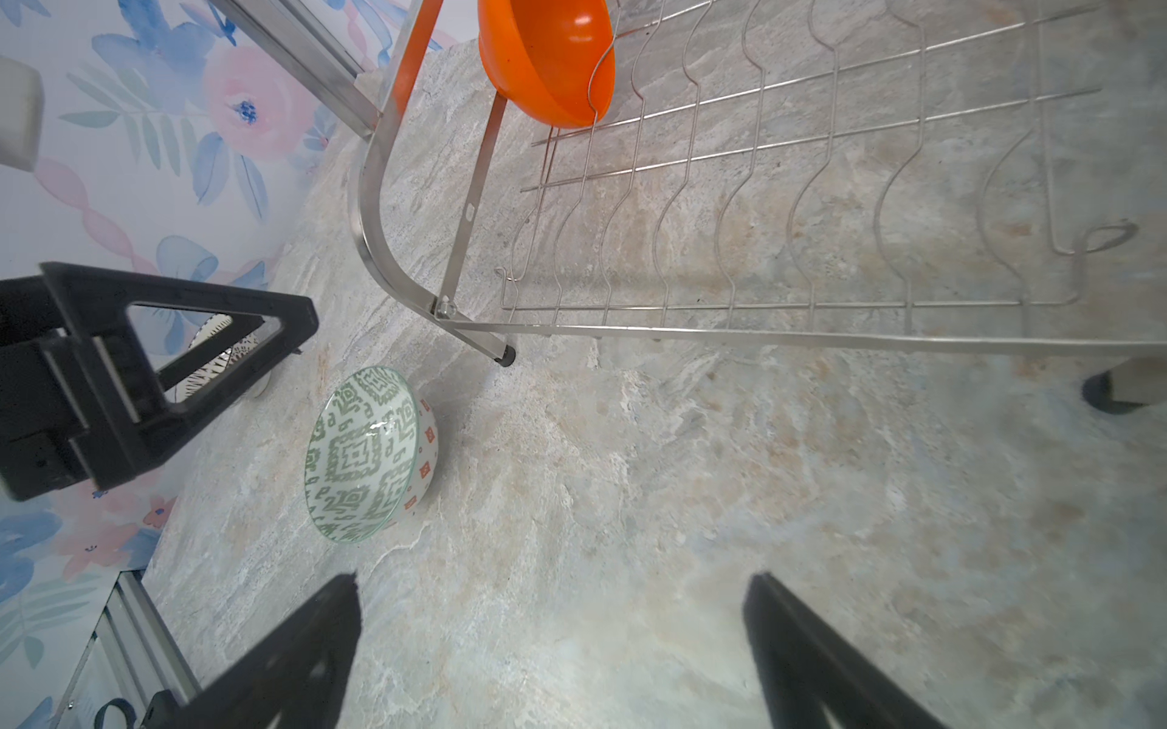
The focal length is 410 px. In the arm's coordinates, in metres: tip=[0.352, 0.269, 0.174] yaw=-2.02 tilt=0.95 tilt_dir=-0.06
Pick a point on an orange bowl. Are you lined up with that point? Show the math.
Orange bowl: pixel (524, 62)
Going straight down, the gripper lands at: (684, 564)
Error right in the image ≈ -0.030 m
Error up in the image ≈ 0.240 m
Image right, in the arm's axes = (cos(yaw), sin(yaw)) = (cos(-2.02), sin(-2.02)) = (-0.434, -0.901)
Image up, in the arm's axes = (-sin(yaw), cos(yaw)) = (0.901, -0.434)
Move = error right * image right + error up * image up = -0.030 * (-0.434, -0.901) + 0.240 * (0.901, -0.434) = (0.229, -0.077) m
Goal = tip + move = (0.352, 0.269) + (0.229, -0.077) = (0.581, 0.192) m
Length of the move = sqrt(0.229^2 + (-0.077)^2) = 0.242 m
Lined up (within 0.02 m)? 0.242 >= 0.02, so no
